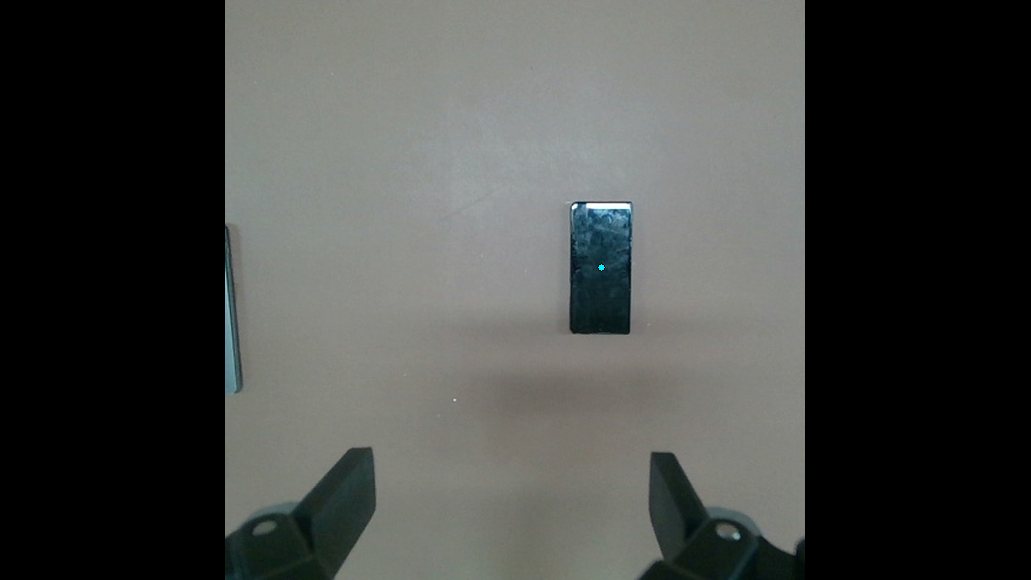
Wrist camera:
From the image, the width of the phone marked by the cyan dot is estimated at 7.3 cm.
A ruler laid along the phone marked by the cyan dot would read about 15.4 cm.
